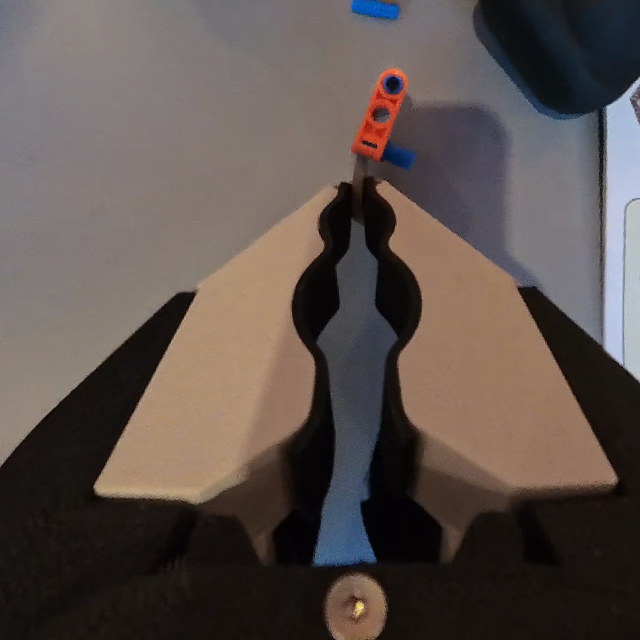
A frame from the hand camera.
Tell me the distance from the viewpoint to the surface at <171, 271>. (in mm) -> 174 millimeters.
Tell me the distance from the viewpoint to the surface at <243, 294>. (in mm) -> 97 millimeters.
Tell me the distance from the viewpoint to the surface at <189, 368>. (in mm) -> 85 millimeters.
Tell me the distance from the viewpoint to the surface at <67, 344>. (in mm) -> 176 millimeters.
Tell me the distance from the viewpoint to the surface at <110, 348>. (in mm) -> 175 millimeters.
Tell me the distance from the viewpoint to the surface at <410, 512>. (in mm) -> 171 millimeters.
